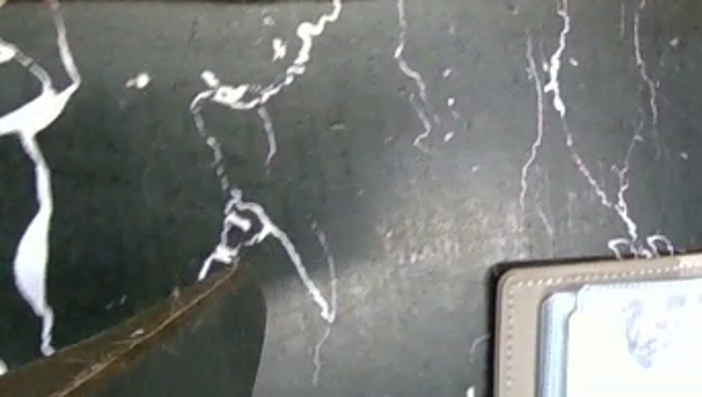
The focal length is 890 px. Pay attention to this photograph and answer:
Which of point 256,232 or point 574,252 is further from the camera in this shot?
point 574,252

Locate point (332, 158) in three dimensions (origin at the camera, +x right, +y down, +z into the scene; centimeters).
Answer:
(-0.4, -1.0, 22.7)

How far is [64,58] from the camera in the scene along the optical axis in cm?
21.0

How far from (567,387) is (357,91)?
0.323ft

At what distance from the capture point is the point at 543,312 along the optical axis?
0.238m

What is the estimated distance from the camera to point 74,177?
215mm

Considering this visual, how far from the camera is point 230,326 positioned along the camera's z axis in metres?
0.144

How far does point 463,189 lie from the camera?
0.237 meters

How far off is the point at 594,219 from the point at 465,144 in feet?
0.151

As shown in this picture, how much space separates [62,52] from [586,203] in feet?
0.454

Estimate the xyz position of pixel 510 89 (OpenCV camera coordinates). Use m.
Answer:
(0.043, -0.029, 0.235)

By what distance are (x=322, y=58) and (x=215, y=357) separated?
10.4cm

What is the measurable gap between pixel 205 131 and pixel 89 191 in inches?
1.14

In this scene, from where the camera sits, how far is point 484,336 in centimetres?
24.5

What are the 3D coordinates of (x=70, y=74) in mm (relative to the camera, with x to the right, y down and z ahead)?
(-61, -28, 211)

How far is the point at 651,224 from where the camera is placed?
0.826 ft

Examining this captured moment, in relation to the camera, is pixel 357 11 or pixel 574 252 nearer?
pixel 357 11

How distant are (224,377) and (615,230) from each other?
0.475ft

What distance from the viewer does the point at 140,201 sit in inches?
8.62

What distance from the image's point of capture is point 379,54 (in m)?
0.225
